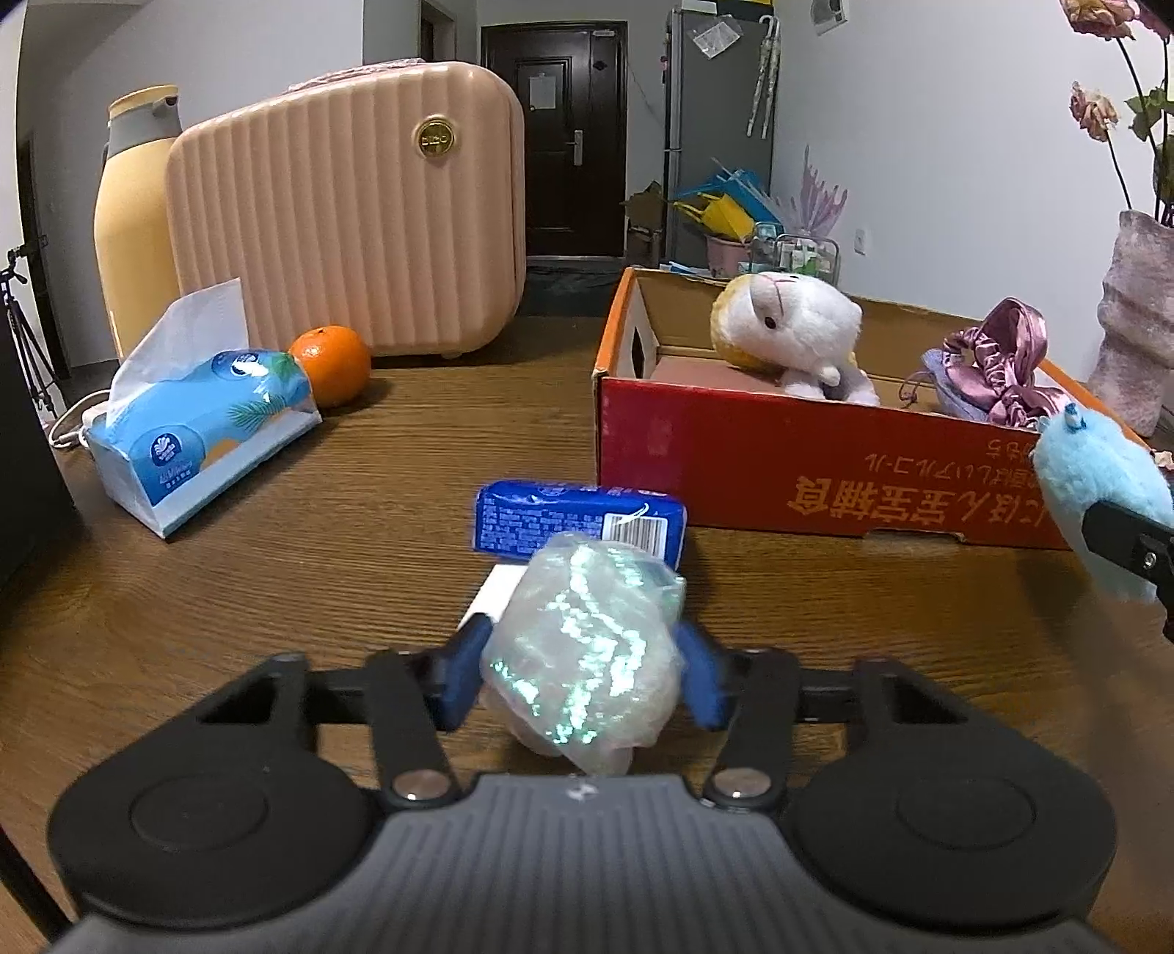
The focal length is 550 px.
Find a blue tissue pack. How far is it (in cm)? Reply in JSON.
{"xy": [515, 514], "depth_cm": 19.5}
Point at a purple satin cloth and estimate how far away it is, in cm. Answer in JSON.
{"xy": [1009, 346], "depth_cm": 25.8}
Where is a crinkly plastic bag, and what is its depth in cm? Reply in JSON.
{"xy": [580, 660], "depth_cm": 12.2}
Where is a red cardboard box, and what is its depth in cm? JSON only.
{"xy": [687, 425], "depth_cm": 22.1}
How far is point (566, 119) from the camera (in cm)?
377.6
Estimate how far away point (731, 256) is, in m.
2.370
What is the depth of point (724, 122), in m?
2.322
